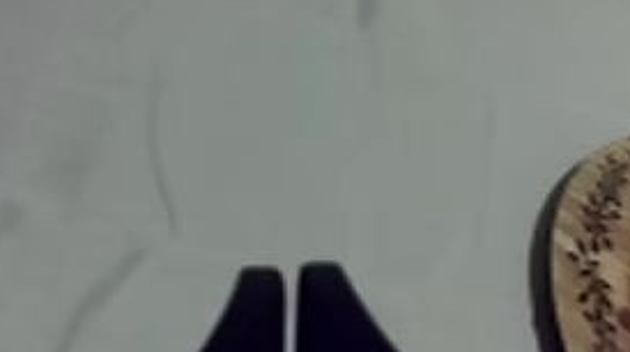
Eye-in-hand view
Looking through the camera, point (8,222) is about 345 mm away.
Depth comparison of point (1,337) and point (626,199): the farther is point (626,199).
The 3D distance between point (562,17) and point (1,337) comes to 431 mm.
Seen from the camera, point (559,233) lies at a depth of 416 mm.
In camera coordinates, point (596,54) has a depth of 567 mm.
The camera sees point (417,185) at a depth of 427 mm.
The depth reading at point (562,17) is 587 mm.
